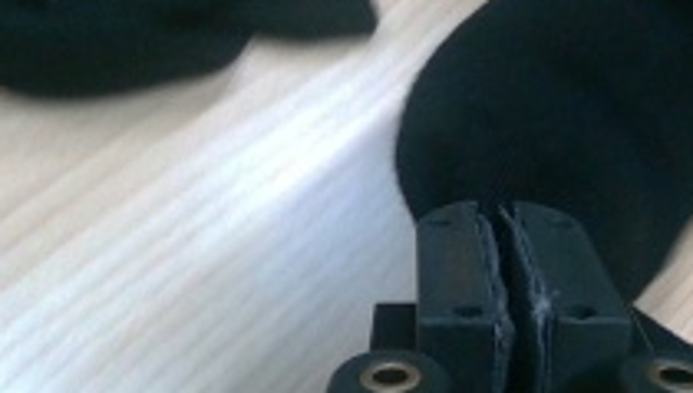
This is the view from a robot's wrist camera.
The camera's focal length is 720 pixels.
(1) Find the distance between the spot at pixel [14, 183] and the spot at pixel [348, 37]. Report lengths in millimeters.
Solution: Approximately 102 millimeters.
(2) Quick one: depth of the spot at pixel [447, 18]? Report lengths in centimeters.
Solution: Approximately 23.8 centimeters.
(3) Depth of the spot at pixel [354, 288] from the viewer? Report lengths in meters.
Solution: Approximately 0.177 meters.
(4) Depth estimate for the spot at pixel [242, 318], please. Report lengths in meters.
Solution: Approximately 0.170 meters.
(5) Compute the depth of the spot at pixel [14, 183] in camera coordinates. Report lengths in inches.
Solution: Approximately 7.4 inches.
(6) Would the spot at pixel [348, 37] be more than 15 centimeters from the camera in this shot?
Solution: Yes.
